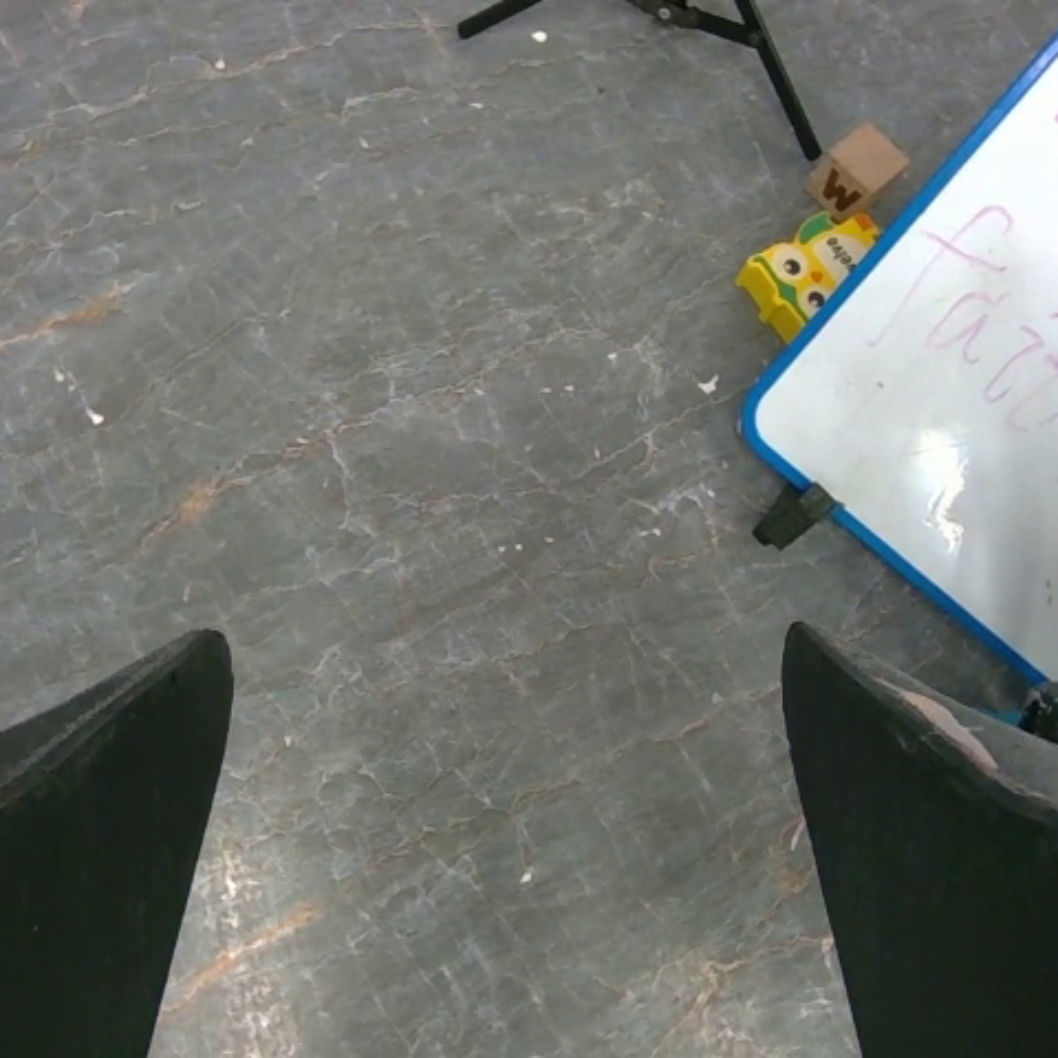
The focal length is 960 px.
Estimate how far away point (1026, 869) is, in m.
0.078
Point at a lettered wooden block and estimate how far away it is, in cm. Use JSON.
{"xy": [860, 164], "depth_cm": 44.4}
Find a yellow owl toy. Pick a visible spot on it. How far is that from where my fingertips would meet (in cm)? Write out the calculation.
Where the fingertips would meet: pixel (503, 651), depth ≈ 14.9 cm
Yellow owl toy: pixel (794, 270), depth ≈ 43.6 cm
Ahead = object depth - fingertip depth = 43.6 - 14.9 = 28.7 cm
Right of the fingertips ≈ 13.0 cm
Down from the fingertips ≈ -13.9 cm
Straight-line distance = √(ahead² + right² + down²) = √(28.7² + 13.0² + (-13.9)²) = 34.4 cm
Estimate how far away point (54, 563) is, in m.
0.376
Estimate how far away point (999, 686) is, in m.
0.413
